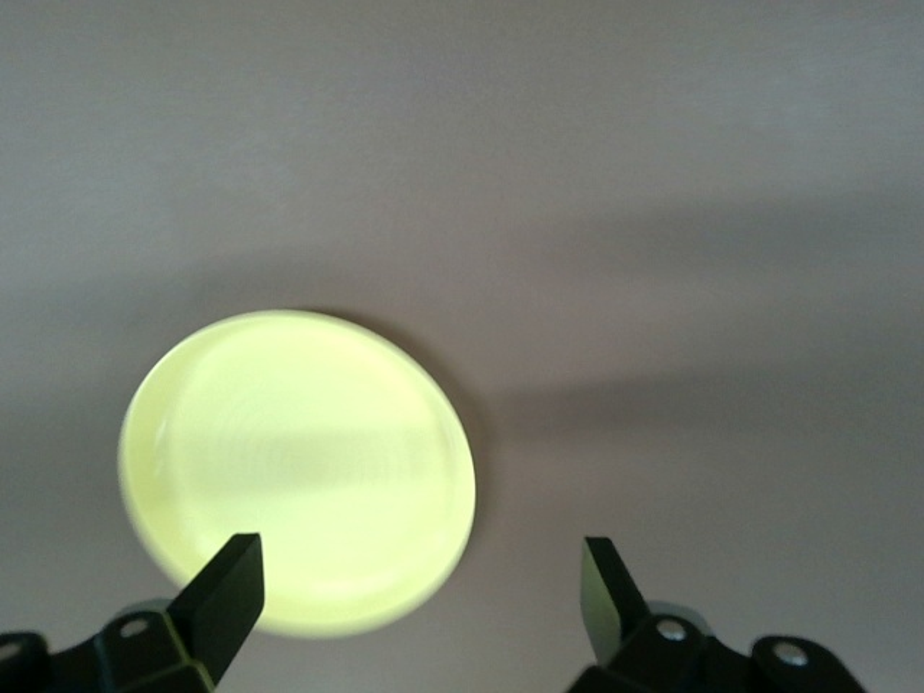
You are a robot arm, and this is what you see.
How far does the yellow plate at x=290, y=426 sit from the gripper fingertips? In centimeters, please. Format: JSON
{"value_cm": 15.3}
